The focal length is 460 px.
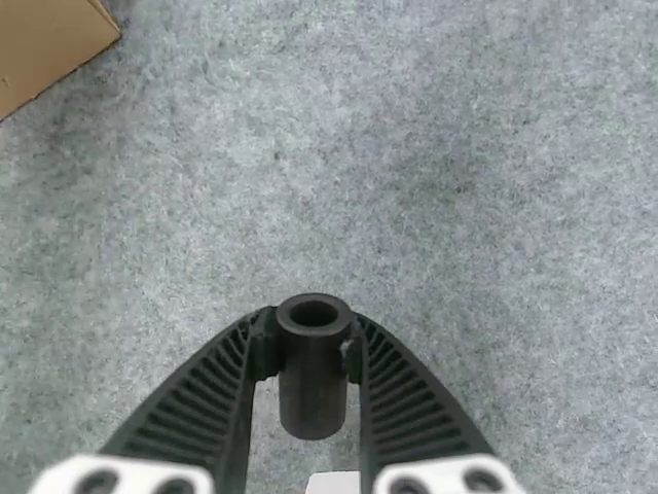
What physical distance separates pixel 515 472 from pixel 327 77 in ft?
0.805

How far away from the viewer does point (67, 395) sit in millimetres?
265

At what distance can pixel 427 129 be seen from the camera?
272mm

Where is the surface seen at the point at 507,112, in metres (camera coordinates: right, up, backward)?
(0.098, 0.078, -0.270)

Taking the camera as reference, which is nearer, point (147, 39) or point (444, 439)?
point (444, 439)

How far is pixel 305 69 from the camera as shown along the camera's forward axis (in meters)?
0.280

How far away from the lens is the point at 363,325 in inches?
5.05

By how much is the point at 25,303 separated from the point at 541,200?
12.02 inches

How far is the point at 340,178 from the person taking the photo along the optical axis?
27.1cm

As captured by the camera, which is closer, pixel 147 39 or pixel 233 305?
pixel 233 305

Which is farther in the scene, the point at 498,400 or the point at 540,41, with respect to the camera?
the point at 540,41

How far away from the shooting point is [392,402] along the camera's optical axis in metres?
0.096

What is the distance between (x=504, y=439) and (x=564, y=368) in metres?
0.051

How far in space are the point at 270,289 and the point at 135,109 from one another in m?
0.138

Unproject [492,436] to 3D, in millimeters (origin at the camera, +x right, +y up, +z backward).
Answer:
(83, -102, -251)

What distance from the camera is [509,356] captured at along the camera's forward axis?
0.836ft

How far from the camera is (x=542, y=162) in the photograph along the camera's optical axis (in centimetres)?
26.6

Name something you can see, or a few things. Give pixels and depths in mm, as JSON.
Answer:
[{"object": "black sleeve", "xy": [311, 369], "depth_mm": 125}, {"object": "box", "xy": [41, 36], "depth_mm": 251}]
